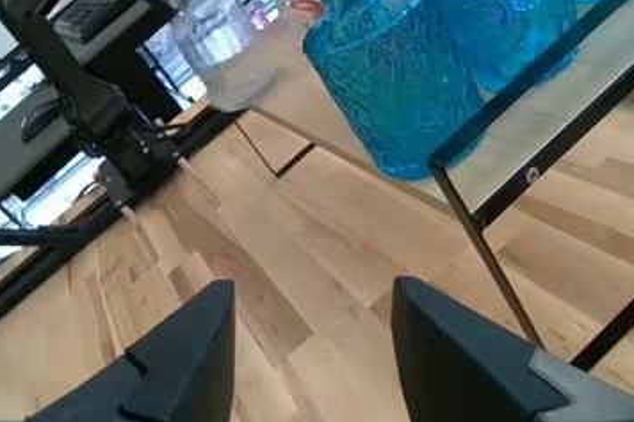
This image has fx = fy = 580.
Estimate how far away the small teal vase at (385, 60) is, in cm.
25.4
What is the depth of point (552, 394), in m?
0.063
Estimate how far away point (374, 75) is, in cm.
25.9
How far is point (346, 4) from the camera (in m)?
0.260
